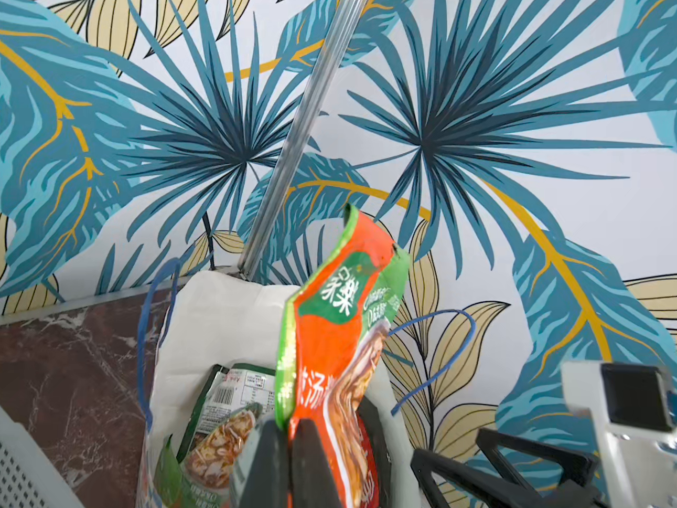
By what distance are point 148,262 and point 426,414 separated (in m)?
0.60

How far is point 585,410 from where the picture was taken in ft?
0.78

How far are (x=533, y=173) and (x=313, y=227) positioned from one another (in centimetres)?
41.5

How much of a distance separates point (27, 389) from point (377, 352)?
1.851ft

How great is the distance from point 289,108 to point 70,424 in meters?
0.63

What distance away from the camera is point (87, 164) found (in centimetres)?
47.8

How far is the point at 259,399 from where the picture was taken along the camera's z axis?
472mm

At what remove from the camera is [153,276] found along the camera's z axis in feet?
2.33

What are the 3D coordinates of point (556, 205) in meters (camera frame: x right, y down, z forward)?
(0.291, -0.064, 0.529)

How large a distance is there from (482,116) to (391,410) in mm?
423

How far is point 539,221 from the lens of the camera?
0.54 metres

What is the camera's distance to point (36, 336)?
495mm

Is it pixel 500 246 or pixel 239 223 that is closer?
pixel 500 246

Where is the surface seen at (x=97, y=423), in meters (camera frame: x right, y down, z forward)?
(-0.339, 0.223, 0.462)

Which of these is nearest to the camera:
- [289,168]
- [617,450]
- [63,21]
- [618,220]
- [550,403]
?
[617,450]

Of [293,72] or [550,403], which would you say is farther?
[293,72]

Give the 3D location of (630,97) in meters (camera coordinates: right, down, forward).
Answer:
(0.344, -0.177, 0.469)

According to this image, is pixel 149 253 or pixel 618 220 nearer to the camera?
pixel 618 220

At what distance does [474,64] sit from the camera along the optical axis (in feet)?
1.84

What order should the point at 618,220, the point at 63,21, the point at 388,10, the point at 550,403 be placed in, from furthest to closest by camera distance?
1. the point at 388,10
2. the point at 550,403
3. the point at 618,220
4. the point at 63,21

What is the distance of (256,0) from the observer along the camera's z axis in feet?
1.73

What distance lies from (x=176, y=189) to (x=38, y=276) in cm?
26.3

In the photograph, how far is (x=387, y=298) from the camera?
12.6 centimetres
